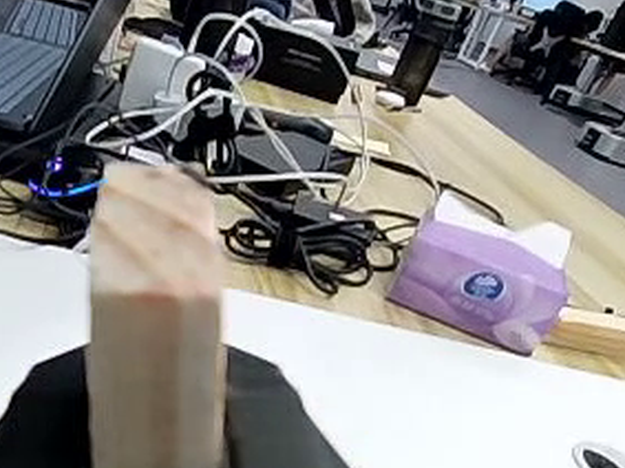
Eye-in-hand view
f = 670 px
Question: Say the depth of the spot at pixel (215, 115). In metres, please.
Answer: It's roughly 0.675 m from the lens.

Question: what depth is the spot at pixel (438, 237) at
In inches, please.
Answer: Roughly 24.4 in from the viewpoint.

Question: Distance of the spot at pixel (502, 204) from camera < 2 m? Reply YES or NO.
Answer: YES.

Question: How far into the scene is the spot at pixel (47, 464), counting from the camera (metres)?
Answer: Roughly 0.060 m from the viewpoint.

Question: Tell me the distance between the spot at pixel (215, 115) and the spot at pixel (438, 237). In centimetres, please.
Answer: My estimate is 24.0 cm.

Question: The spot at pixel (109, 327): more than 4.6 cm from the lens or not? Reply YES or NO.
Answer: YES.

